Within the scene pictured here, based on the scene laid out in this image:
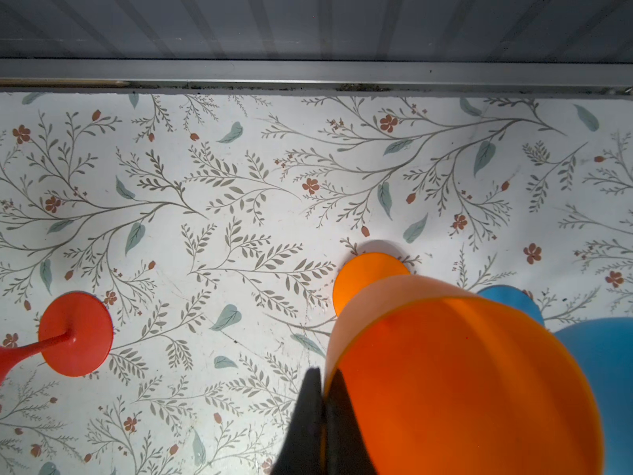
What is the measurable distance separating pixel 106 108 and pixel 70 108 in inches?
1.49

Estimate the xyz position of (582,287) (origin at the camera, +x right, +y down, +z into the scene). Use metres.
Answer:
(0.242, 0.043, 0.235)

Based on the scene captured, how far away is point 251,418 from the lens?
256mm

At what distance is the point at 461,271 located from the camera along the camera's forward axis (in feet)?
0.799

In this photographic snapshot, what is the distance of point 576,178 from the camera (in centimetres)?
23.7

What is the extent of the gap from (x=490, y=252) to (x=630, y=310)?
0.130 m

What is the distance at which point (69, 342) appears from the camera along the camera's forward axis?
10.54 inches

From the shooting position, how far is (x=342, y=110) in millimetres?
254

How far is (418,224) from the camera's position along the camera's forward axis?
24.7 centimetres

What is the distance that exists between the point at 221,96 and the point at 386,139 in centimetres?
16.5

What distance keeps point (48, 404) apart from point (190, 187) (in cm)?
24.2

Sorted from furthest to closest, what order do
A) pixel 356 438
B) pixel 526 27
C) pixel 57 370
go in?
pixel 57 370 > pixel 526 27 > pixel 356 438

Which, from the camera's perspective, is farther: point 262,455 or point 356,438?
point 262,455

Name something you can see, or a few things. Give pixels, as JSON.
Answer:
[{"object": "orange wine glass", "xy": [452, 370]}]

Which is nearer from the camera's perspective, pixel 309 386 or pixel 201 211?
pixel 309 386

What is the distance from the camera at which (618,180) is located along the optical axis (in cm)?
23.4

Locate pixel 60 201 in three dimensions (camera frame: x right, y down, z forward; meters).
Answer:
(-0.257, -0.034, 0.274)

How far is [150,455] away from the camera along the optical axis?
26.2cm
